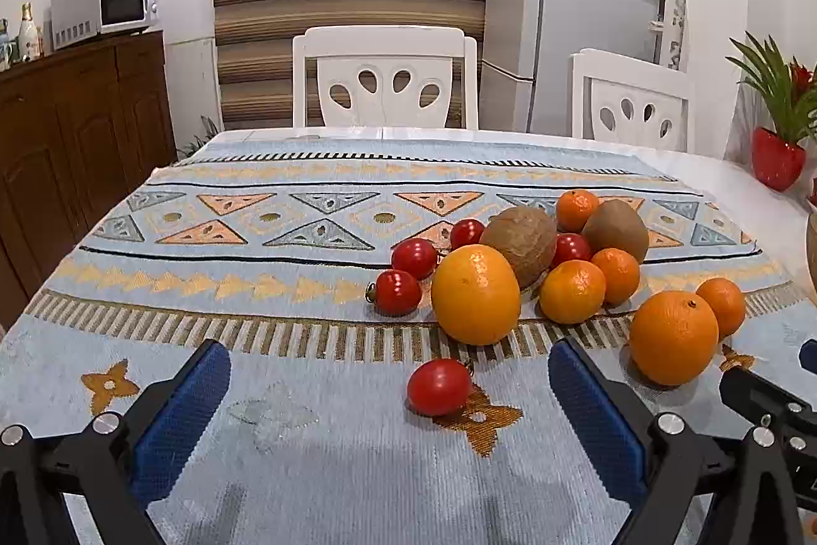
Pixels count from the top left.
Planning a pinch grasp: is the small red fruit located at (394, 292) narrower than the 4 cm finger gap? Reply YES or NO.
YES.
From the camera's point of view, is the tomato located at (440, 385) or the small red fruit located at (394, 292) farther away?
small red fruit
